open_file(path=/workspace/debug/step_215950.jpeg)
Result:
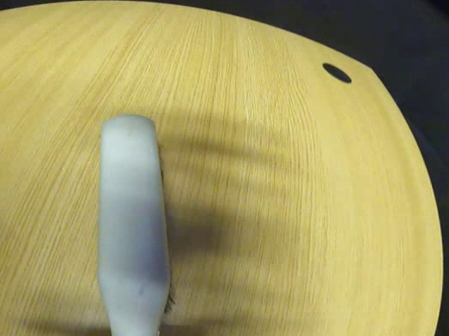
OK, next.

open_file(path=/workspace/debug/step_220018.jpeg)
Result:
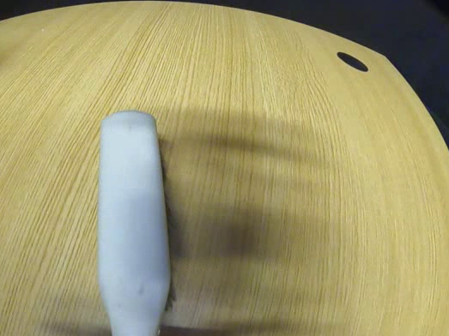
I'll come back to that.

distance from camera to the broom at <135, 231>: 11 centimetres
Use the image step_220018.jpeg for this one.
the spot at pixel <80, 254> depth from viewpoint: 15 centimetres
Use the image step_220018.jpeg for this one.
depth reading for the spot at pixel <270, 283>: 17 centimetres
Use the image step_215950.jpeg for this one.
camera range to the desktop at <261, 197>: 21 centimetres
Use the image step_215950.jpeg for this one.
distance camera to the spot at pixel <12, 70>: 23 centimetres
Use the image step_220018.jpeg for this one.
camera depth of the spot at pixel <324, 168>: 23 centimetres
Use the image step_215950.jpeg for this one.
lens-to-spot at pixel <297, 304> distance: 18 centimetres
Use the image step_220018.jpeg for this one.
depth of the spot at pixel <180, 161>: 20 centimetres
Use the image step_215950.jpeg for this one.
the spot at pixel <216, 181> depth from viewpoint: 21 centimetres
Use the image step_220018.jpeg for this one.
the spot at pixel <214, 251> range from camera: 17 centimetres
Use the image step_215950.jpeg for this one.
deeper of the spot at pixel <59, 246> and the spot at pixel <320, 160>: the spot at pixel <320, 160>
